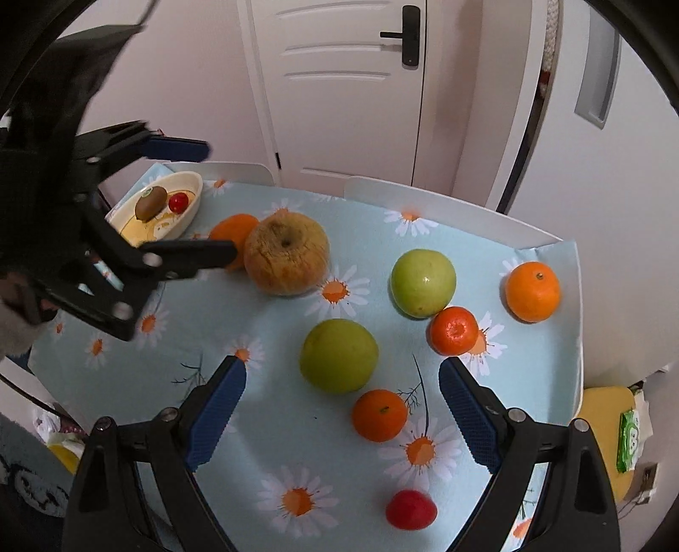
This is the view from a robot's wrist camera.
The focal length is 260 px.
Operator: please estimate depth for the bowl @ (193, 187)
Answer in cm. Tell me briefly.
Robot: The bowl @ (193, 187) has a depth from the camera of 33.2 cm.
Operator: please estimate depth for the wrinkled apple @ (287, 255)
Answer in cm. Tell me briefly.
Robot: The wrinkled apple @ (287, 255) has a depth from the camera of 19.1 cm.
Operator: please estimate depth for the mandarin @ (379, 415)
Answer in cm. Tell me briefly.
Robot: The mandarin @ (379, 415) has a depth from the camera of 14.6 cm.
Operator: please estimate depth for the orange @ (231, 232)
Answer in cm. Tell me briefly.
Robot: The orange @ (231, 232) has a depth from the camera of 22.2 cm.
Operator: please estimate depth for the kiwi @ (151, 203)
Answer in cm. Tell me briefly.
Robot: The kiwi @ (151, 203) has a depth from the camera of 30.0 cm.
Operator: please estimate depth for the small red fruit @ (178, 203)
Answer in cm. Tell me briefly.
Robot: The small red fruit @ (178, 203) has a depth from the camera of 30.0 cm.
